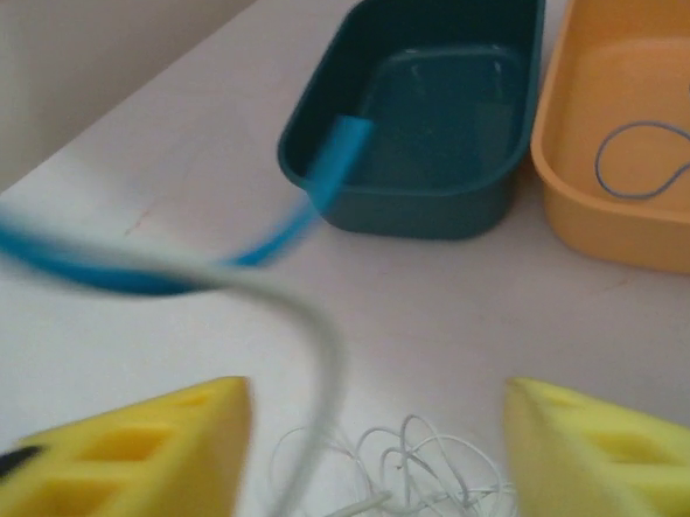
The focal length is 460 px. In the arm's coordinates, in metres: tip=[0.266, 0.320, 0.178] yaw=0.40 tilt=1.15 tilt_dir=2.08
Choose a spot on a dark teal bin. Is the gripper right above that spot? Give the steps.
Dark teal bin: pixel (434, 61)
Going straight down, the gripper lands at: (453, 512)
Gap right in the picture ≈ 0.019 m (measured parallel to the ground, though from here the point appears left of the landing spot)
Gap up in the picture ≈ 0.364 m
Picture right, in the arm's axes = (cos(yaw), sin(yaw)) = (cos(0.40), sin(0.40)) = (0.921, 0.389)
Picture up, in the arm's axes = (-sin(yaw), cos(yaw)) = (-0.389, 0.921)
Move = gap right × picture right + gap up × picture up = 0.019 × (0.921, 0.389) + 0.364 × (-0.389, 0.921) = (-0.124, 0.343) m
New position = tip + move = (0.266, 0.320) + (-0.124, 0.343) = (0.142, 0.663) m
Distance to move = √((-0.124)² + 0.343²) = 0.365 m
Lined up (within 0.02 m)? 0.365 ≥ 0.02, so no
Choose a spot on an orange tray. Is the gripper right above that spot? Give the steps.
Orange tray: pixel (652, 29)
Going straight down, the gripper lands at: (453, 512)
Gap right in the picture ≈ 0.193 m
Gap up in the picture ≈ 0.325 m
Picture right, in the arm's axes = (cos(yaw), sin(yaw)) = (cos(0.40), sin(0.40)) = (0.921, 0.389)
Picture up, in the arm's axes = (-sin(yaw), cos(yaw)) = (-0.389, 0.921)
Move = gap right × picture right + gap up × picture up = 0.193 × (0.921, 0.389) + 0.325 × (-0.389, 0.921) = (0.051, 0.374) m
New position = tip + move = (0.266, 0.320) + (0.051, 0.374) = (0.317, 0.694) m
Distance to move = √(0.051² + 0.374²) = 0.377 m
Lined up (within 0.02 m)? 0.377 ≥ 0.02, so no
